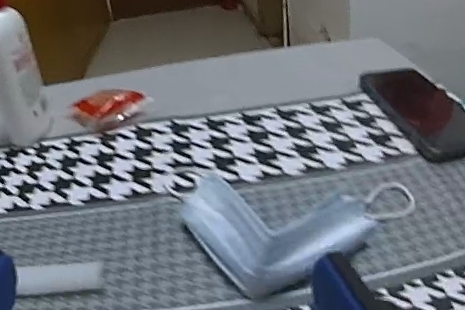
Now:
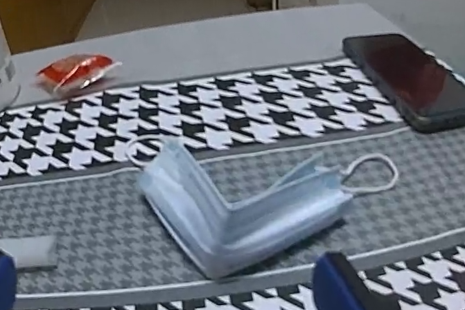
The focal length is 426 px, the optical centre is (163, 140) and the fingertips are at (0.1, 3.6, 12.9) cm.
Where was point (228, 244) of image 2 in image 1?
[268, 266]
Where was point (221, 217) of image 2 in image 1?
[263, 242]
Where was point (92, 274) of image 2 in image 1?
[140, 296]
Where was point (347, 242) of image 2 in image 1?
[370, 263]
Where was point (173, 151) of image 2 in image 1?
[213, 183]
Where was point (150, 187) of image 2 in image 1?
[192, 216]
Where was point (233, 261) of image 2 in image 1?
[273, 281]
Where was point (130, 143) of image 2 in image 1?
[167, 175]
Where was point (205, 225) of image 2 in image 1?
[247, 250]
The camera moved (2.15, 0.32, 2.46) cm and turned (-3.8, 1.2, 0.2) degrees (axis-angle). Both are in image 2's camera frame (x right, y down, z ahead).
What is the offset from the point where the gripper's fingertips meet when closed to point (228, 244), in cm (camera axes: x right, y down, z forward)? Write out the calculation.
Same point in image 1: (268, 266)
Lens distortion: too large to triangulate
Depth by eye ≈ 20.2 cm
Right of the camera ≈ 3.2 cm
Down from the camera ≈ 5.1 cm
From the fingertips = (right, down, depth) - fingertips = (3.2, 5.1, 20.2) - (0.1, 3.6, 12.9) = (3.1, 1.5, 7.3) cm
Would closing now pinch that exact spot? no
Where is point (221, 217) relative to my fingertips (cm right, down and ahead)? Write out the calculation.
Same point in image 1: (263, 242)
Lens distortion: too large to triangulate
Depth by eye ≈ 19.7 cm
Right of the camera = (x - centre x) * depth / focal length = (221 - 163) * 19.7 / 426 = 2.7 cm
Down from the camera = (y - centre y) * depth / focal length = (217 - 140) * 19.7 / 426 = 3.6 cm
From the fingertips = (right, down, depth) - fingertips = (2.7, 3.6, 19.7) - (0.1, 3.6, 12.9) = (2.6, 0.0, 6.8) cm
Would closing now pinch that exact spot? no
